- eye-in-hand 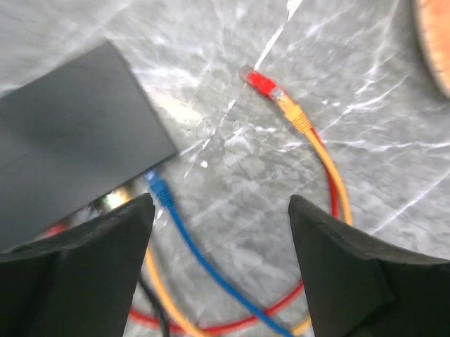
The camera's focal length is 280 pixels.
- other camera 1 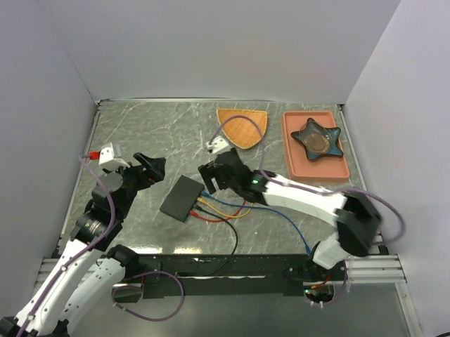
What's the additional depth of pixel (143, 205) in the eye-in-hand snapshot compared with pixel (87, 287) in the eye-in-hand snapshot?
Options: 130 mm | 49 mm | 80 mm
49 mm
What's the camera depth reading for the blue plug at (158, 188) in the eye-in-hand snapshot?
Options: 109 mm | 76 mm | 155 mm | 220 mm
220 mm
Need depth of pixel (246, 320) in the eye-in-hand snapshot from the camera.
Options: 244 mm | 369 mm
244 mm
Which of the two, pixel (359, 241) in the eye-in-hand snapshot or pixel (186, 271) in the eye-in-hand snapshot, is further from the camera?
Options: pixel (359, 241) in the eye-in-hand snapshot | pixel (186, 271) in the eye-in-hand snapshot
pixel (186, 271) in the eye-in-hand snapshot
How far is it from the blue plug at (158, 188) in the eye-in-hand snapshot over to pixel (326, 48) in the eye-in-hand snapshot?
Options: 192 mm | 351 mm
192 mm
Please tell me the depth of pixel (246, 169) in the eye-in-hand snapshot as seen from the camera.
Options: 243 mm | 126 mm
243 mm
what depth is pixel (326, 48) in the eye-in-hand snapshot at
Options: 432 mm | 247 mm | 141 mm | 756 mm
247 mm
